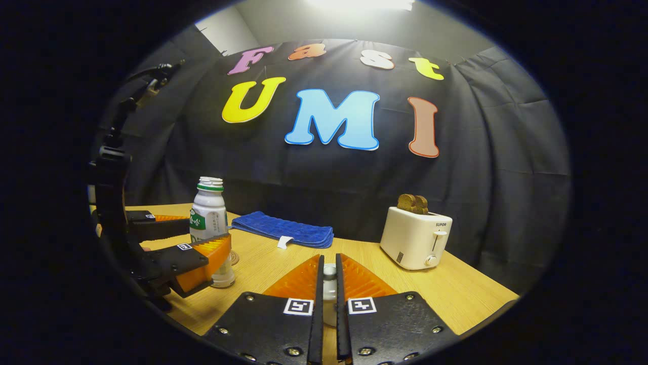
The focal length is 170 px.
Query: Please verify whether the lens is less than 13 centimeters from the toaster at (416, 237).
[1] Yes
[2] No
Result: [2]
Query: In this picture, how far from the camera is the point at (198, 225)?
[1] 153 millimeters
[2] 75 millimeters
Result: [1]
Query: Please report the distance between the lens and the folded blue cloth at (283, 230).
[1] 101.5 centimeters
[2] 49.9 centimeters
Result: [2]
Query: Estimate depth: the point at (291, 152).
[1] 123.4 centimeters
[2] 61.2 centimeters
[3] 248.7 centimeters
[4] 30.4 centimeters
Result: [2]
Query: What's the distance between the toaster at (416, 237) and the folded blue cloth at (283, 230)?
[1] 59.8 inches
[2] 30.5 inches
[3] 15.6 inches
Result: [3]
